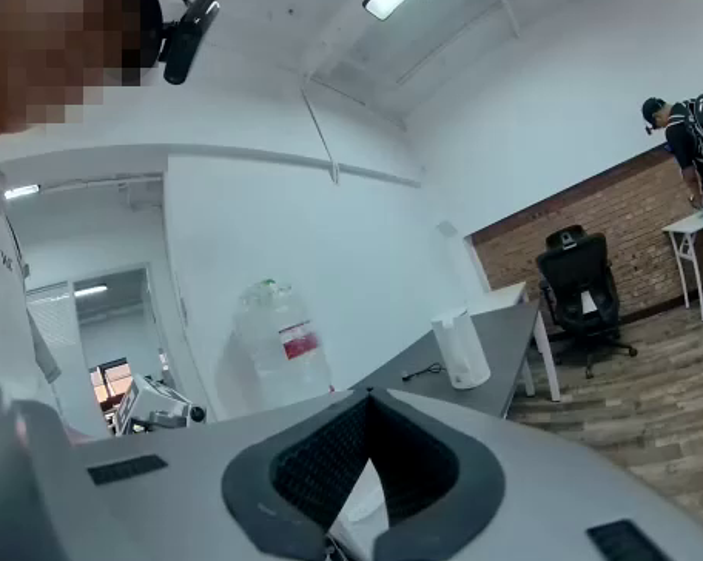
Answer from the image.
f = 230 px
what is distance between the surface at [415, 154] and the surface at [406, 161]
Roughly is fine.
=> roughly 44cm
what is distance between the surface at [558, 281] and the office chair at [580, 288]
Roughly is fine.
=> roughly 17cm
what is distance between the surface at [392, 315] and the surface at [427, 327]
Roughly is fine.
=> roughly 37cm
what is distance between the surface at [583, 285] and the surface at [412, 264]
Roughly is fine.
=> roughly 131cm
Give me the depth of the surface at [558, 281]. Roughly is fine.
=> The camera is 136cm from the surface at [558, 281].
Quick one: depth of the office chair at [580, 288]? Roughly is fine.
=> Estimated at 124cm.
